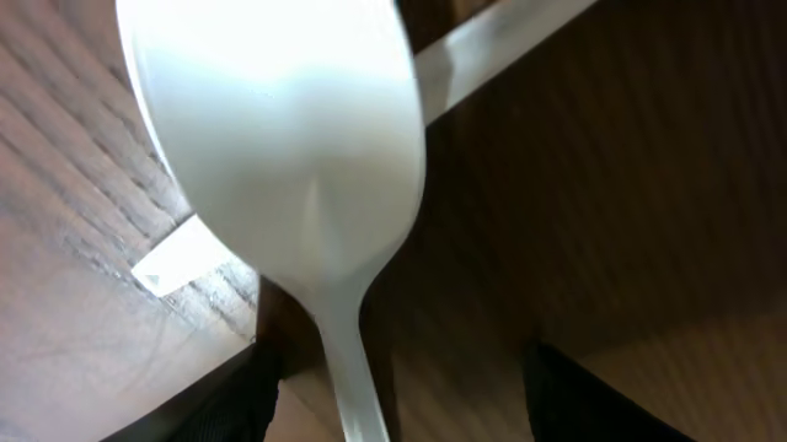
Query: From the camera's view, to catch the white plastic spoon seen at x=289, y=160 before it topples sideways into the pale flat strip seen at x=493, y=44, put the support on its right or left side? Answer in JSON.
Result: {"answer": "right"}
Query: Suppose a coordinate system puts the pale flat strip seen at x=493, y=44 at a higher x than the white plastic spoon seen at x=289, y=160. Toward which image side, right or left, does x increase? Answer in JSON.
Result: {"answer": "right"}
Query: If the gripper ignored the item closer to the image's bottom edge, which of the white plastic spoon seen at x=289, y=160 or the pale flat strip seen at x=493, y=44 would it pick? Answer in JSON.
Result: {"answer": "the pale flat strip"}
